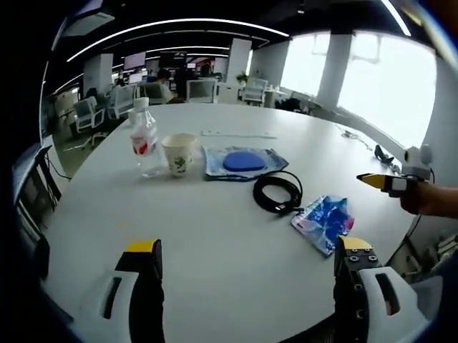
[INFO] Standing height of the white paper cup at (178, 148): 8 cm
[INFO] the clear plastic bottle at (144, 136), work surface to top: 17 cm
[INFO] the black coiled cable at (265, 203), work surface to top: 2 cm
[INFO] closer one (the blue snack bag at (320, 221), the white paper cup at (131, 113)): the blue snack bag
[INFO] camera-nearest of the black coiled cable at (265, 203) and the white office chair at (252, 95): the black coiled cable
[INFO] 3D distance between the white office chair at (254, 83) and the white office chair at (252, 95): 29 cm
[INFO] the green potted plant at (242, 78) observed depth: 305 cm
